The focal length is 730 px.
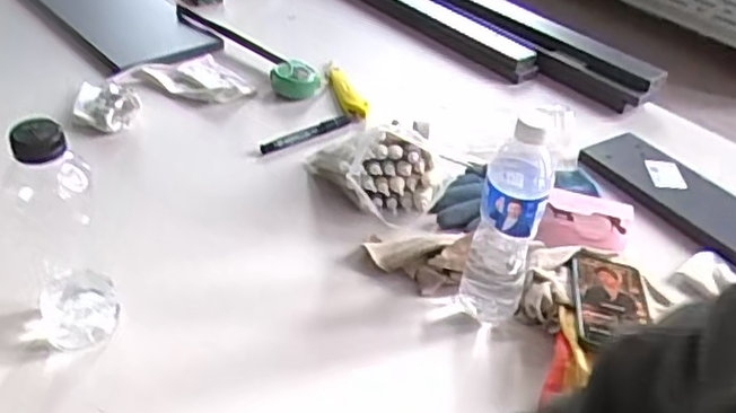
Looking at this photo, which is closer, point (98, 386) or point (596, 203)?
point (98, 386)

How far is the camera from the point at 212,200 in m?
0.912

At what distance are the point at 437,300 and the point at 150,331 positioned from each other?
298mm

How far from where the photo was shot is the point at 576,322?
0.713 m

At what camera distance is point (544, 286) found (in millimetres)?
745

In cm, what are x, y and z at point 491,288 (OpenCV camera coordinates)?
(13.0, 8.6, 76.3)

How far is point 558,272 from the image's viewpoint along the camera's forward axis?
78.4cm

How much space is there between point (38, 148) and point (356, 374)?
34.4cm

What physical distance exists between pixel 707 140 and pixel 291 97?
62.3 cm

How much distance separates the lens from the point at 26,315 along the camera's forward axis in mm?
716

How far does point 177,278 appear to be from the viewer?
801 mm

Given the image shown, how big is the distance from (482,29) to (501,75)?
0.324 ft

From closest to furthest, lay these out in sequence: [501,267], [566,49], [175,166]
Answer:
[501,267], [175,166], [566,49]

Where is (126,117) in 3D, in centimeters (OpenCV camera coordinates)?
(-33.3, -12.2, 100.7)

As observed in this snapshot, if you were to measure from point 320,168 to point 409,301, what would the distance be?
24.2cm

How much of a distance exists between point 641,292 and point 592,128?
15.18 inches

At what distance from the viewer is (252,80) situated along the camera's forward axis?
114.8 centimetres

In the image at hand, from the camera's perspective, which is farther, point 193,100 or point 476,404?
point 193,100

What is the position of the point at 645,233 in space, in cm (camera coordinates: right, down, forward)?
(33.1, 3.2, 87.1)

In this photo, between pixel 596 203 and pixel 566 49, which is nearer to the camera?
pixel 596 203

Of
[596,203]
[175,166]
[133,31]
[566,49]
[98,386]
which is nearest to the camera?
[98,386]

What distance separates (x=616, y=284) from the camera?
779 mm

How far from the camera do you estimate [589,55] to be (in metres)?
1.218
